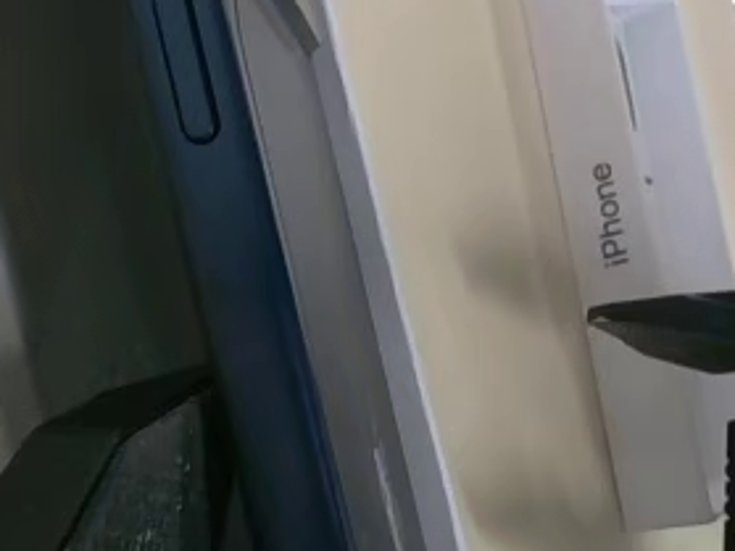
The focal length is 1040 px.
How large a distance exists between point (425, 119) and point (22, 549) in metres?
0.197

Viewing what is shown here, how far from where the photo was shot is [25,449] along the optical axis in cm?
7.9

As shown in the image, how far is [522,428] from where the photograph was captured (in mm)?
260

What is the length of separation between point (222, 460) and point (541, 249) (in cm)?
21.3

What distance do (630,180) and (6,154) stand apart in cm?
22.7

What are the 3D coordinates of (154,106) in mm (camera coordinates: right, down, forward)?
(-18, -15, 93)

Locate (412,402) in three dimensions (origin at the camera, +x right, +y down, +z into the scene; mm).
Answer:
(8, 23, 187)

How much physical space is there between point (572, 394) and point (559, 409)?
0.046 feet

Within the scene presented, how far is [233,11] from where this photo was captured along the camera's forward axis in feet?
0.310

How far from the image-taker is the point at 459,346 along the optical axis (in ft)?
0.796

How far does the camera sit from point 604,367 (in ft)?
1.023

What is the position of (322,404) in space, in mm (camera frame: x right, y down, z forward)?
(-4, 11, 91)

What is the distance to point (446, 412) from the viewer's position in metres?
0.228

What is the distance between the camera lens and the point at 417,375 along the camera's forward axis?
0.186 metres

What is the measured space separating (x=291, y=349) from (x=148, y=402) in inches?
0.48

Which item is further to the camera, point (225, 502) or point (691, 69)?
point (691, 69)

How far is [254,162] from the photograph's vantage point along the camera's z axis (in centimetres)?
9.1

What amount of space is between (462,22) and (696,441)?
5.51 inches

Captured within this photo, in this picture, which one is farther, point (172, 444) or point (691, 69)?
point (691, 69)

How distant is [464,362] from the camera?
0.793ft
